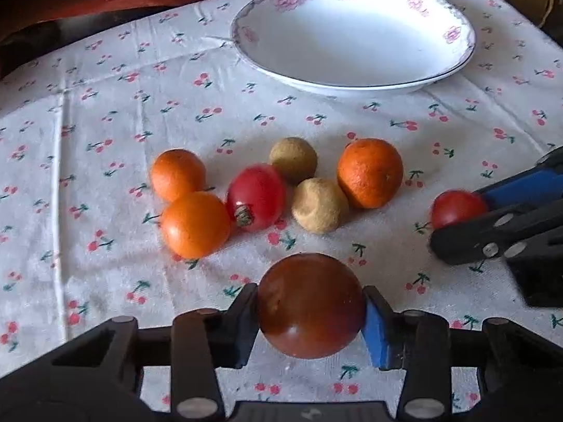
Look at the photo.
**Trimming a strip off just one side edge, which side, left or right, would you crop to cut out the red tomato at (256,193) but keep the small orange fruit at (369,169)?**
left

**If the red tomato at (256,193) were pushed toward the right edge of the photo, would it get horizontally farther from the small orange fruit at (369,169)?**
no

